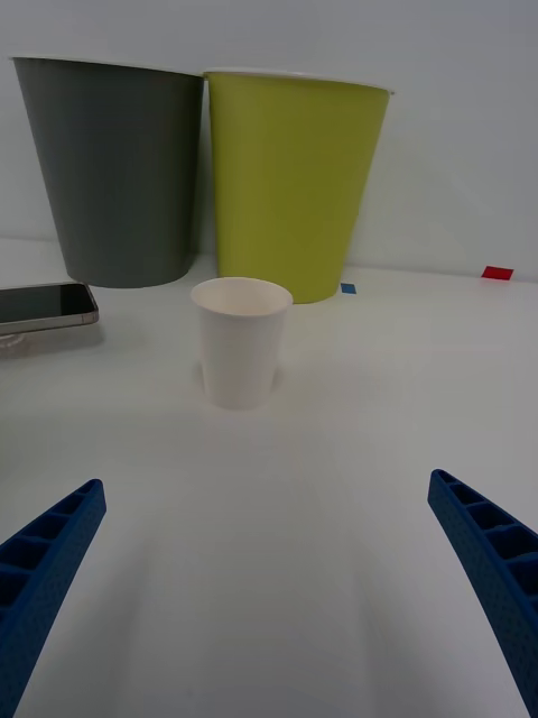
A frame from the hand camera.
**Question:** Say the depth of the white paper cup seen at (241, 339).
**Answer:** 0.290 meters

**Question:** Depth to pixel (140, 482), please.
**Answer:** 0.262 meters

**Question:** how about pixel (332, 378), is it farther than 0.53 meters from the camera
(Y/N)
**Answer:** N

**Question:** Which one is farther, camera-wise: pixel (94, 352) or pixel (311, 238)?
**Answer:** pixel (311, 238)

